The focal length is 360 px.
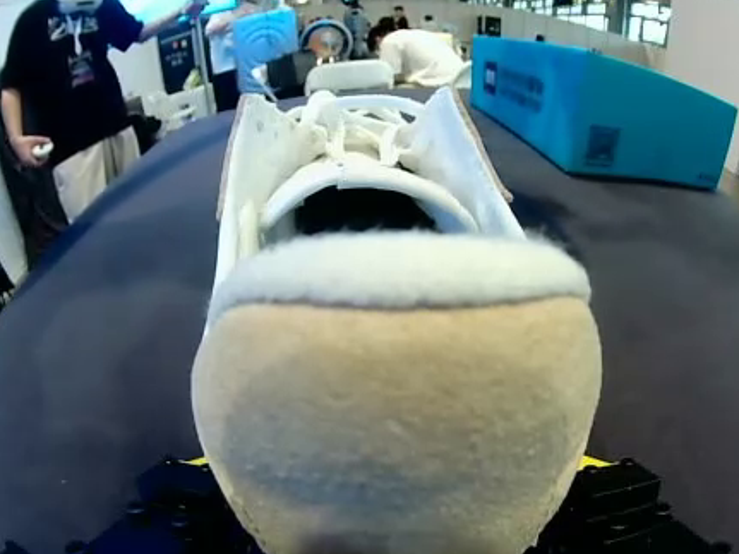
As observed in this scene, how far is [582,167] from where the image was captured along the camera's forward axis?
330 millimetres

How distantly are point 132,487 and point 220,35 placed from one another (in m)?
3.545

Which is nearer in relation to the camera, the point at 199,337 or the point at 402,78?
the point at 199,337

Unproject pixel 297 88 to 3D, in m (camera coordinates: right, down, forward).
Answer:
(-0.523, -1.328, 2.259)

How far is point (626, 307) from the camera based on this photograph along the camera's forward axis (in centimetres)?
18.0

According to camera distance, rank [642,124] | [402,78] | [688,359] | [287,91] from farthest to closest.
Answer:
[287,91] > [402,78] > [642,124] > [688,359]

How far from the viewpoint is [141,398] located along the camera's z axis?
0.516ft

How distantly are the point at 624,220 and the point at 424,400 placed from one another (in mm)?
320

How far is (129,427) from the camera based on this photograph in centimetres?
14.3

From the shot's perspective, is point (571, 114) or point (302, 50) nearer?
point (571, 114)

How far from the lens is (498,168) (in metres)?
0.349

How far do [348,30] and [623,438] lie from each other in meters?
3.582

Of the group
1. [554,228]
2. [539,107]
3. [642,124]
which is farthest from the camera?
[539,107]

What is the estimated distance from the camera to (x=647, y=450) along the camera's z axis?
0.110 m

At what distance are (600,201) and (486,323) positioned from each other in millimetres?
329

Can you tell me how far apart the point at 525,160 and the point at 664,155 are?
0.614 ft

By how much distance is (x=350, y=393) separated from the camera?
43 mm

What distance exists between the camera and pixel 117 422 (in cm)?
14.5

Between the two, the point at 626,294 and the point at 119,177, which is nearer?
the point at 626,294

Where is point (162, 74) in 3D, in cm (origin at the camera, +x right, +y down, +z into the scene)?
(-279.6, -274.2, 367.7)

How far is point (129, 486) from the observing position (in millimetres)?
118

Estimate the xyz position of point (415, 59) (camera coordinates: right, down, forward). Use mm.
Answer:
(258, -1388, 1977)

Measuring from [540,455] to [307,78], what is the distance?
77.99 inches
